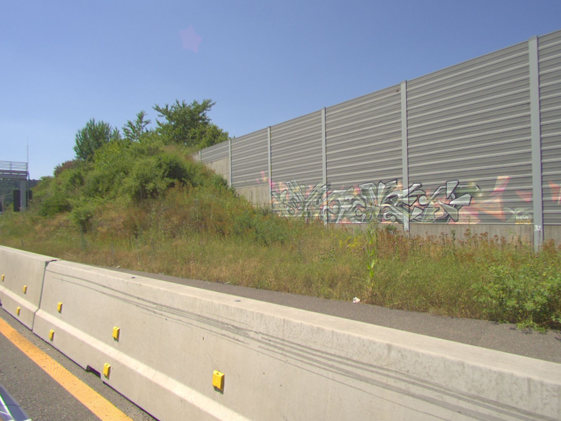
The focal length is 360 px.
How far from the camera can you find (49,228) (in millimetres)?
21326

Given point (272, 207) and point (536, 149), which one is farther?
point (272, 207)

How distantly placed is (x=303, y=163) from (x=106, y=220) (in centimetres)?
953

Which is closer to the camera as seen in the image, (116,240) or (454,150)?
(454,150)

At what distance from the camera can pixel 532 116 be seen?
9839mm

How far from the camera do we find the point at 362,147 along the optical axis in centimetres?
1435

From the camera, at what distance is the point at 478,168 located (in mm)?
10950

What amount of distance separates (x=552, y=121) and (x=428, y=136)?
11.4ft

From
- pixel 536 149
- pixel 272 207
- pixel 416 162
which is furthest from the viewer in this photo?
pixel 272 207

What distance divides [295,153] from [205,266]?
382 inches

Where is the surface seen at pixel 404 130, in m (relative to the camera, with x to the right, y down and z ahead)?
(4.42, -2.80, 12.88)

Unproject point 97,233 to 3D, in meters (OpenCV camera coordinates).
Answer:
(-8.11, 1.00, 16.00)

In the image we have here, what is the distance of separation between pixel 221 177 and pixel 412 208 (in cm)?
1215

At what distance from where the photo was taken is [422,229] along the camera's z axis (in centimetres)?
1245

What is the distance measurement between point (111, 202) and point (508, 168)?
58.9 feet

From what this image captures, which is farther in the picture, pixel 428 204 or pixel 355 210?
pixel 355 210

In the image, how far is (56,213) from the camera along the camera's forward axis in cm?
2419

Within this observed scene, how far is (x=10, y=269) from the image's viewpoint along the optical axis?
19.5 ft

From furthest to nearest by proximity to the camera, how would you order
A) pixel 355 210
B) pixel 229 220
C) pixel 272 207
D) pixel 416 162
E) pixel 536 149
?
pixel 272 207 → pixel 229 220 → pixel 355 210 → pixel 416 162 → pixel 536 149

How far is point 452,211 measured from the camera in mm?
11592

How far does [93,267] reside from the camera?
1081cm

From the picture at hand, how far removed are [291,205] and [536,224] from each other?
1023 cm

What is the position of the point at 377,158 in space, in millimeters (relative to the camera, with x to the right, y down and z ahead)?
(3716, -1925, 13783)
